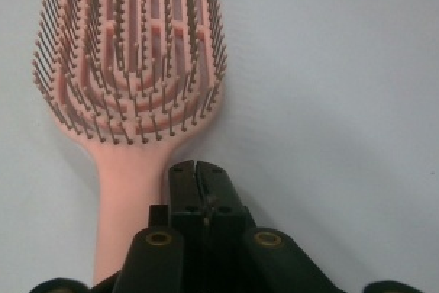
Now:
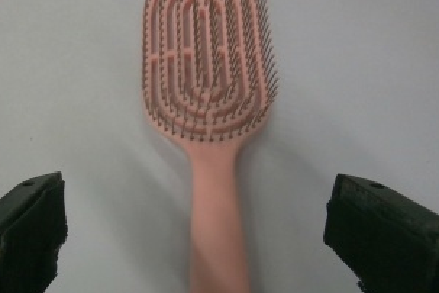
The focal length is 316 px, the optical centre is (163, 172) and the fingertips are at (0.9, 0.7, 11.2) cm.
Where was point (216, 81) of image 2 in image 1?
[146, 63]
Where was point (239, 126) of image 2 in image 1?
[175, 123]
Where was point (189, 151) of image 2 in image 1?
[97, 157]
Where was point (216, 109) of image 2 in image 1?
[143, 99]
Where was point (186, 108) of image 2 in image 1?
[101, 97]
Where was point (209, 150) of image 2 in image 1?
[126, 156]
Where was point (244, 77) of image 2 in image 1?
[185, 58]
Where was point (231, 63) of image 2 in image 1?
[168, 39]
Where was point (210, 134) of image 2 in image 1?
[131, 133]
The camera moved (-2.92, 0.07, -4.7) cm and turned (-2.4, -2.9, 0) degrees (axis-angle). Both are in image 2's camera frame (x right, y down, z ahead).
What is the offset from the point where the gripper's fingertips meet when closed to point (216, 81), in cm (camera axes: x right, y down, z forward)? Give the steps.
In image 1: (146, 63)
Lens distortion: small
Without the rotation = (146, 63) rotated by (2.4, 2.9, 0) degrees = (162, 48)
Shift in x = 162 - 216 = -54 px
Pixels from centre = 162 - 163 = -1 px
Depth = (focal length * move right - pixels from centre * move ahead) / shift = (316 * (-2.92) - (-1) * (-4.7)) / (-54) = (-922.72 - 4.7) / (-54) = -927.42 / (-54) = 17.2 cm
Right of the camera = (x - centre x) * depth / focal length = (216 - 163) * 17.2 / 316 = 2.9 cm
Down from the camera = (y - centre y) * depth / focal length = (81 - 172) * 17.2 / 316 = -5.0 cm
From the fingertips = (right, down, depth) - fingertips = (2.9, -5.0, 17.2) - (0.9, 0.7, 11.2) = (2.0, -5.7, 6.0) cm
Between the fingers? no
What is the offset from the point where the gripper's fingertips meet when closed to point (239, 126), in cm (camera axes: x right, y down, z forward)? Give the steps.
In image 1: (175, 123)
Lens distortion: small
Without the rotation = (175, 123) rotated by (2.4, 2.9, 0) degrees = (191, 109)
Shift in x = 191 - 239 = -48 px
Pixels from centre = 191 - 163 = 28 px
Depth = (focal length * move right - pixels from centre * move ahead) / shift = (316 * (-2.92) - 28 * (-4.7)) / (-48) = (-922.72 - (-131.6)) / (-48) = -791.12 / (-48) = 16.5 cm
Right of the camera = (x - centre x) * depth / focal length = (239 - 163) * 16.5 / 316 = 4.0 cm
Down from the camera = (y - centre y) * depth / focal length = (126 - 172) * 16.5 / 316 = -2.4 cm
From the fingertips = (right, down, depth) - fingertips = (4.0, -2.4, 16.5) - (0.9, 0.7, 11.2) = (3.1, -3.1, 5.3) cm
Between the fingers? no
